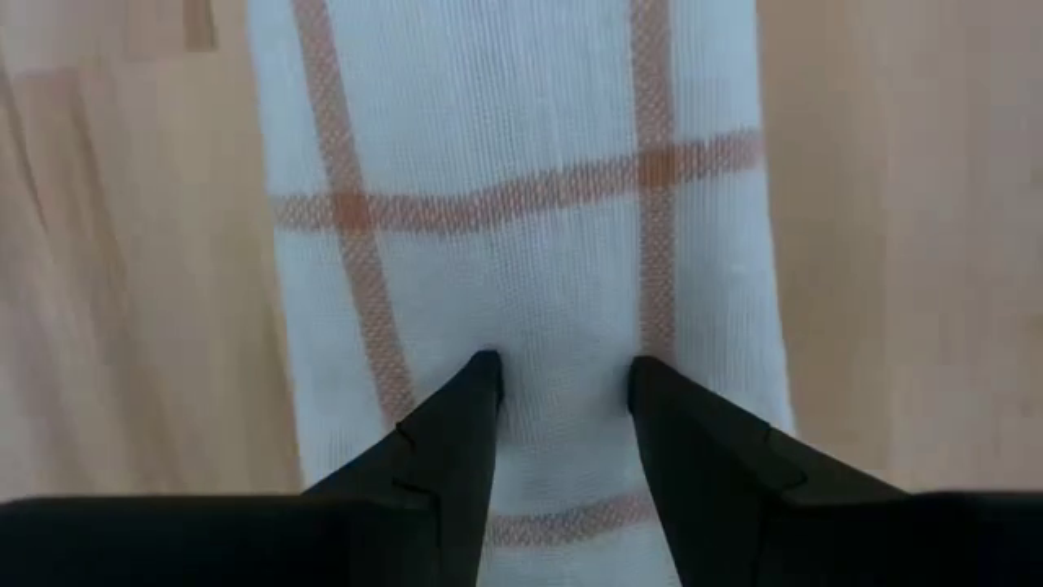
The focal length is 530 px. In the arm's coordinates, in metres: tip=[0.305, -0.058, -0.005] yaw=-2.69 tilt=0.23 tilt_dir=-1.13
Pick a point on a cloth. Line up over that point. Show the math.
Cloth: pixel (522, 147)
Going straight down, the gripper lands at: (567, 381)
Gap right in the image: about -0.010 m
Gap up in the image: about 0.047 m
Image right, in the arm's axes = (cos(yaw), sin(yaw)) = (cos(-2.69), sin(-2.69)) = (-0.900, -0.436)
Image up, in the arm's axes = (-sin(yaw), cos(yaw)) = (0.436, -0.900)
Move = gap right * image right + gap up * image up = -0.010 * (-0.900, -0.436) + 0.047 * (0.436, -0.900) = (0.029, -0.038) m
Target = tip + move = (0.305, -0.058) + (0.029, -0.038) = (0.334, -0.096) m
Distance to move = sqrt(0.029^2 + (-0.038)^2) = 0.048 m
Lined up before moving (within 0.02 m)? 0.048 >= 0.02, so no
